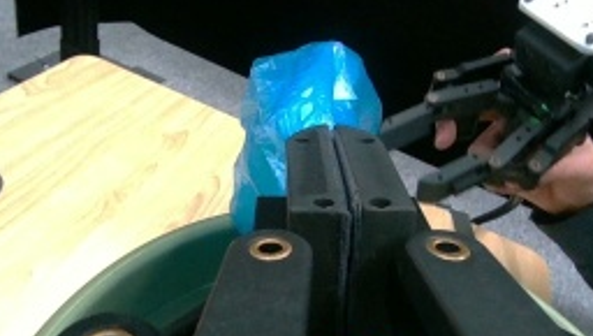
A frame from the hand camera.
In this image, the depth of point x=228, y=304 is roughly 63 mm.
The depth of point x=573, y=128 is 309 mm.
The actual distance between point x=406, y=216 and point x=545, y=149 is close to 270 mm.
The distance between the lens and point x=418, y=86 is 1328 mm.
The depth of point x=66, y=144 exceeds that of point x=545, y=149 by 180 mm.
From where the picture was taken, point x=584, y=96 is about 301 mm away.
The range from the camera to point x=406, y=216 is 82 mm.
